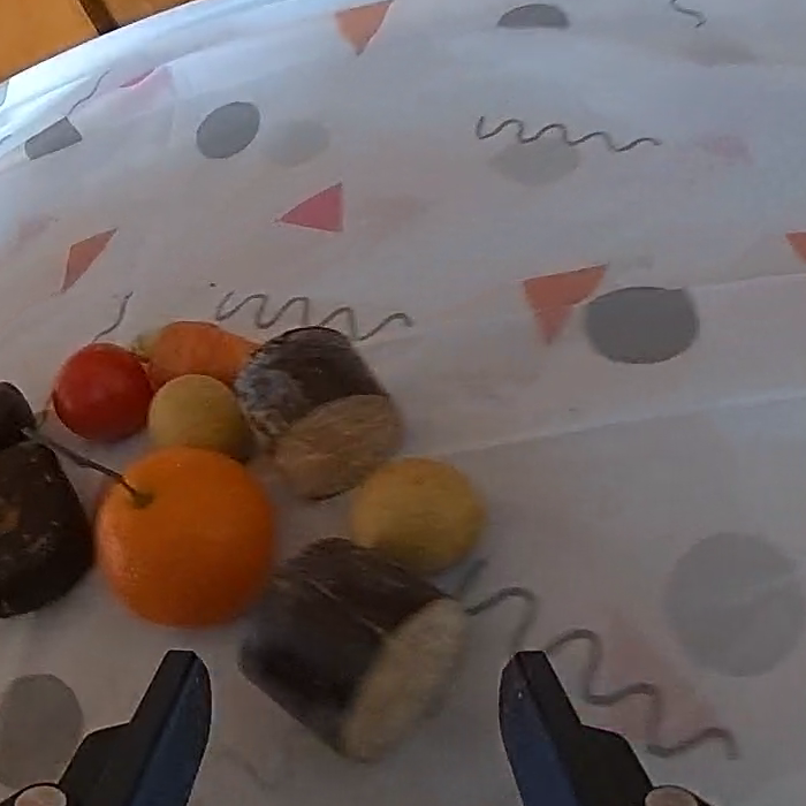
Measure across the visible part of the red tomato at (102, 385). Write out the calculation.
True span ≈ 2.8 cm
Opposite edges: (92, 439), (111, 344)
Span in the image = √((111 - 92)² + (439 - 344)²) = 97 px
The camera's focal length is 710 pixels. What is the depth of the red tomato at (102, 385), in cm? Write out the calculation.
Distance = focal length · true span / span in the image = 710 · 2.8 / 97 = 20.5 cm
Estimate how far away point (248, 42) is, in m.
0.269
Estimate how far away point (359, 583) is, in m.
0.120
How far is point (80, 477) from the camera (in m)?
0.198
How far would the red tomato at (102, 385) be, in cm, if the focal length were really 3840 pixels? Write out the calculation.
Distance = focal length · true span / span in the image = 3840 · 2.8 / 97 = 110.8 cm
